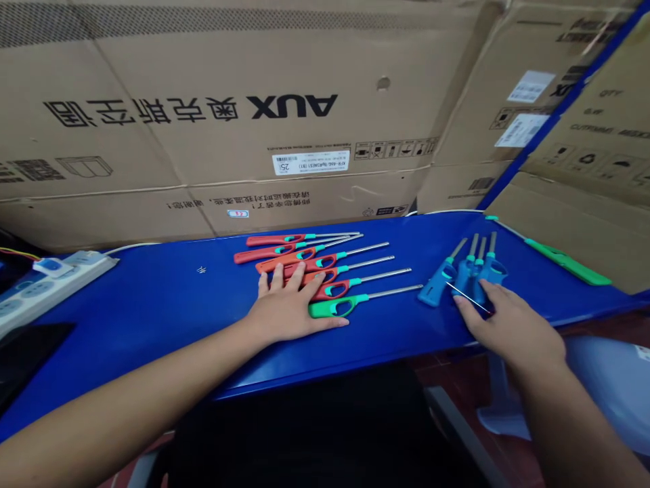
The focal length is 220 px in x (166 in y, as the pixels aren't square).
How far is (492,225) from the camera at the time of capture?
1.873ft

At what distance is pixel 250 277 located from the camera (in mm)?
417

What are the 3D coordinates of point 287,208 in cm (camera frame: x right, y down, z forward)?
(-8.7, -10.7, 49.6)

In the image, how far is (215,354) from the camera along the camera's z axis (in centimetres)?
23.7

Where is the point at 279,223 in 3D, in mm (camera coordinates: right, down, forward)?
(-114, -68, 530)

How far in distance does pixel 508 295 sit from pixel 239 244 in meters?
0.525

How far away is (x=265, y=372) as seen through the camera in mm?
284

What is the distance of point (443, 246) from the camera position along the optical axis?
0.493m

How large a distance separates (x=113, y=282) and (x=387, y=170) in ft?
1.997

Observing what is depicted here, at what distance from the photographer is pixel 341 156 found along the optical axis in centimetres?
40.8

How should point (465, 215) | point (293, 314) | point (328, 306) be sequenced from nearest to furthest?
1. point (293, 314)
2. point (328, 306)
3. point (465, 215)

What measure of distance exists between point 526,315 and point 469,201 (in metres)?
0.466

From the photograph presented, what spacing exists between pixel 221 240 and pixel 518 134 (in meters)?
0.727

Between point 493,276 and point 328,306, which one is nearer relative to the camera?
point 328,306

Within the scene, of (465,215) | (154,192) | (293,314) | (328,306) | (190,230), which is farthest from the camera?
(465,215)

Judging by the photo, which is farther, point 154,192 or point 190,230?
point 190,230

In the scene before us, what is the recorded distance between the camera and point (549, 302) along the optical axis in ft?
1.533

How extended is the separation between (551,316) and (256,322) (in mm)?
589

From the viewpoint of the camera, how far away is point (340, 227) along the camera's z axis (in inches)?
22.08

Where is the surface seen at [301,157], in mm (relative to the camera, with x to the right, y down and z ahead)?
(-45, -208, 393)

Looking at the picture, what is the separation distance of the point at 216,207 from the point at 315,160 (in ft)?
0.787

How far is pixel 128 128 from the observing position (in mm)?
303
